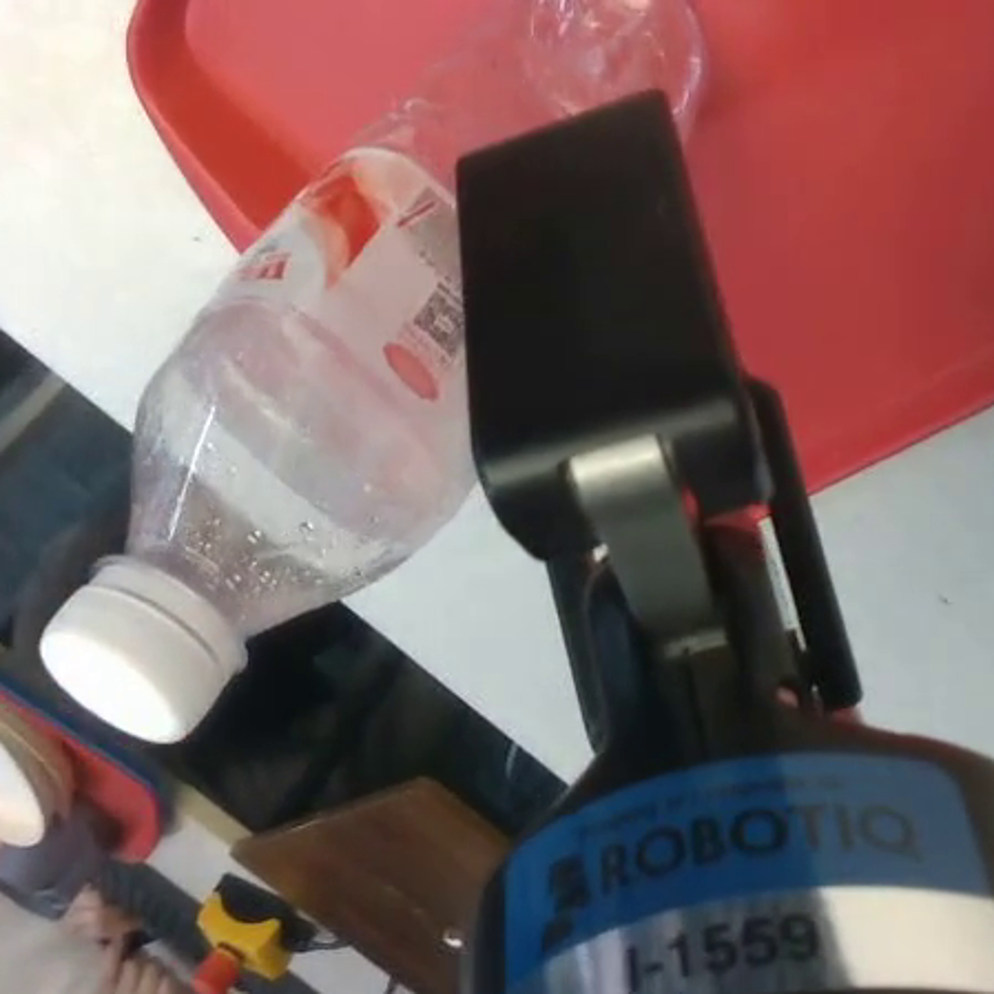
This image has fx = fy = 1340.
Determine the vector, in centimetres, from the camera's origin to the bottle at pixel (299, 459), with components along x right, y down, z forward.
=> -4.0, -1.8, 25.5
